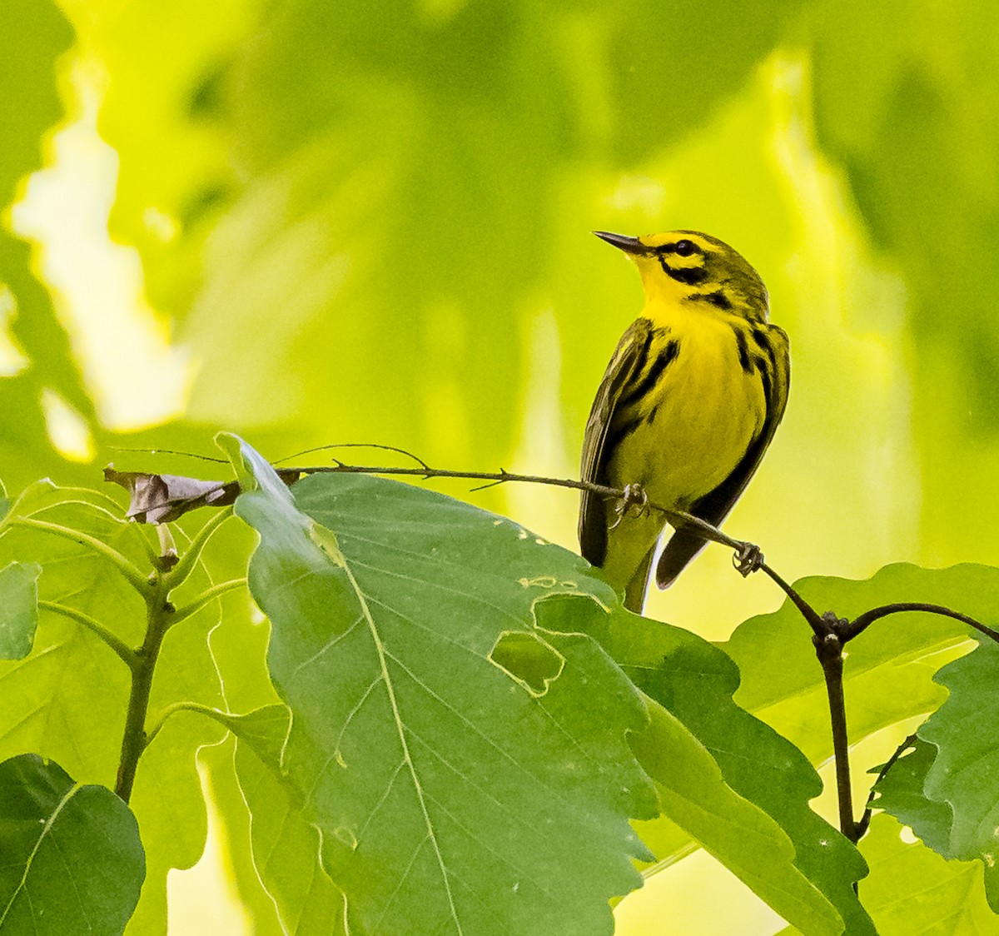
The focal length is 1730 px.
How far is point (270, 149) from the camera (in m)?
0.468
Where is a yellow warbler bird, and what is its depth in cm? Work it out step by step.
Position in the image: (681, 405)
Endpoints: (630, 609), (720, 243)
Size in the image = sqrt((720 - 630)**2 + (609 - 243)**2) = 377 px
Actual size ~ 9.8 cm
Depth = focal length * actual size / size in the image = 1730 * 9.8 / 377 = 45.0 cm
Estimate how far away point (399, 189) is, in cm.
47.2
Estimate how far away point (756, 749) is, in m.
0.265
